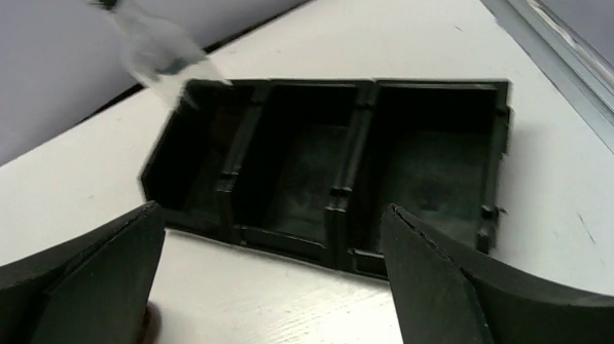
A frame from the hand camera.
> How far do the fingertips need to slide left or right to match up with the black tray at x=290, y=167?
6 mm right
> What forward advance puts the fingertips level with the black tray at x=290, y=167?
about 218 mm
